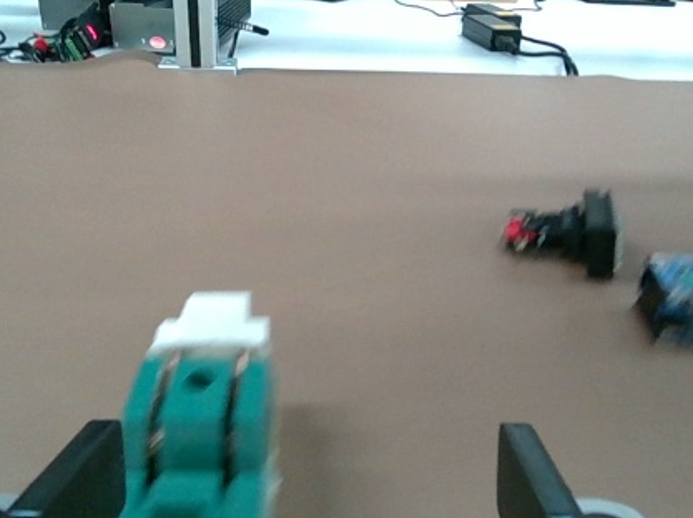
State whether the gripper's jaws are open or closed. The gripper's jaws are open.
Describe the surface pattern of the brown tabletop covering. Plain, with no obvious pattern
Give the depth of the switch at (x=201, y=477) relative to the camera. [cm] 18.6
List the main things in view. Teal and white block-like part, black part with red bits, blue component, black gripper fingers, black power adapter, cables, metal frame, brown surface
